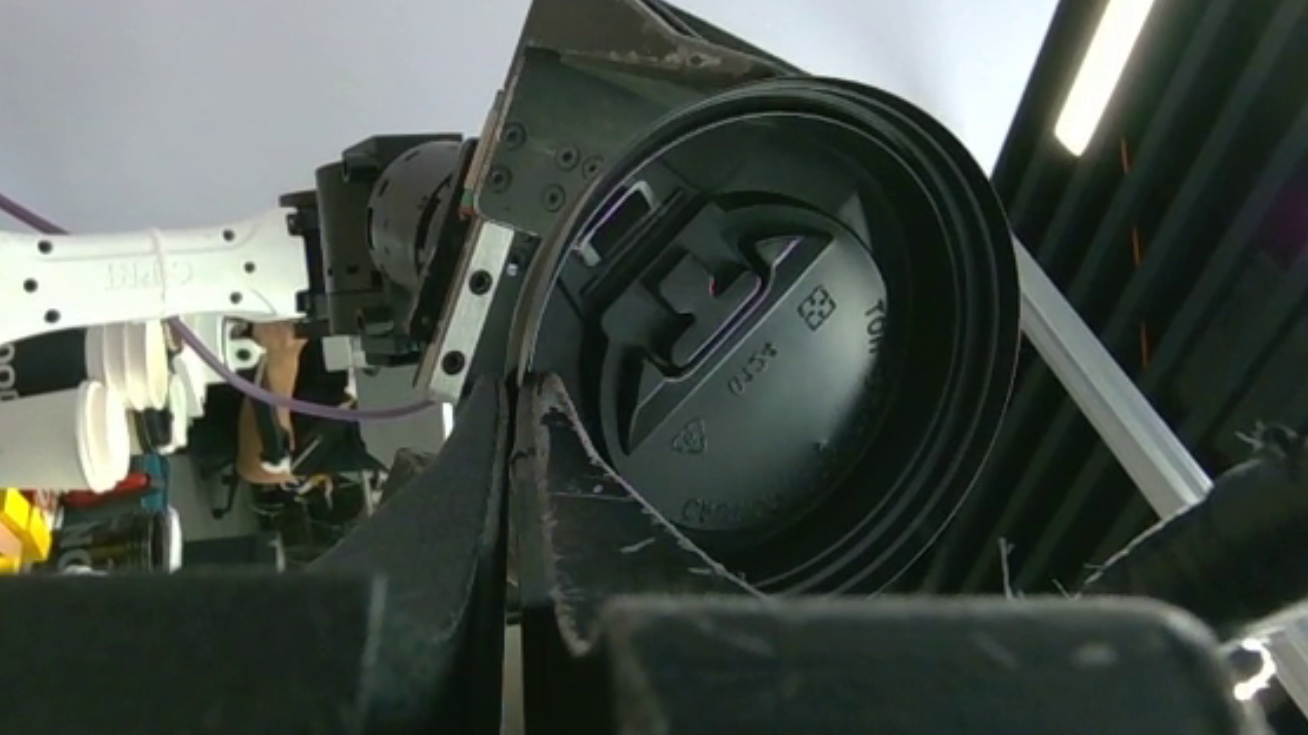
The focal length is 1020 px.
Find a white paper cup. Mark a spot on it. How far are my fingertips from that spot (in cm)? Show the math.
Where the fingertips would meet: at (516, 394), depth ≈ 14.9 cm
White paper cup: at (45, 439), depth ≈ 79.4 cm
Ahead = object depth - fingertip depth = 79.4 - 14.9 = 64.5 cm
Right of the fingertips ≈ -36.8 cm
Down from the fingertips ≈ 12.0 cm
Total distance = sqrt(ahead^2 + right^2 + down^2) = sqrt(64.5^2 + (-36.8)^2 + 12.0^2) = 75.2 cm
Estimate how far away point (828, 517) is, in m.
0.186
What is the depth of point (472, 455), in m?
0.107
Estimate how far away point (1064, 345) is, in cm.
81.8
